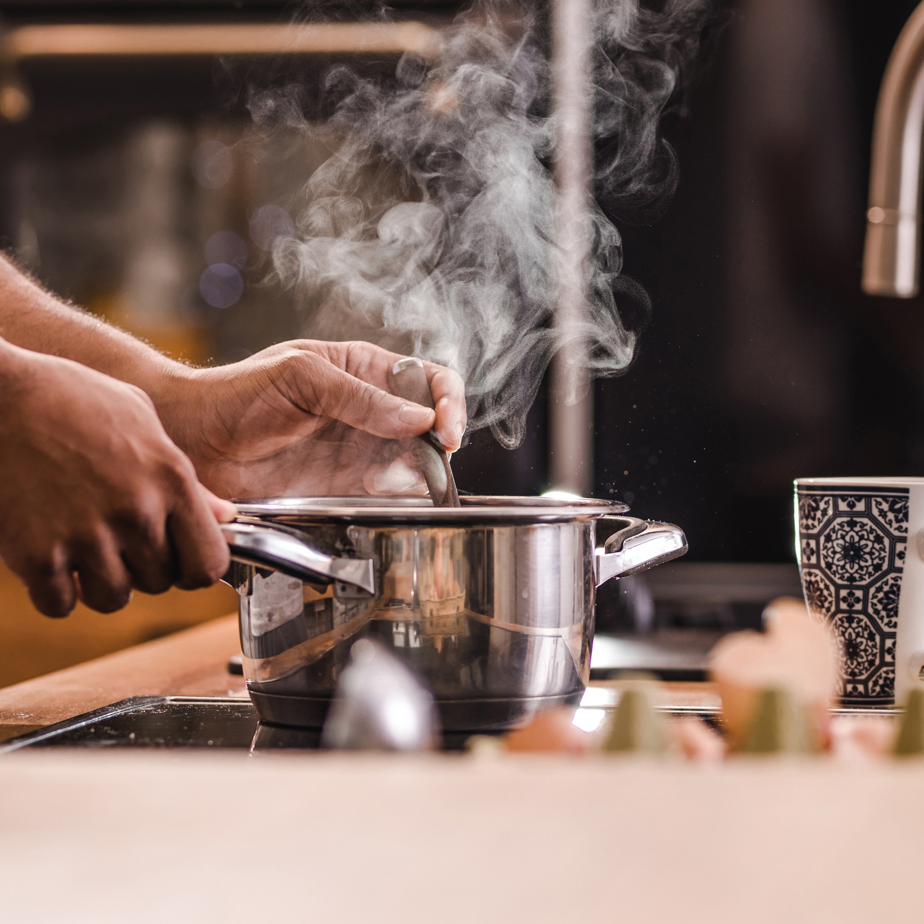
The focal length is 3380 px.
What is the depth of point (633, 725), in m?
1.209
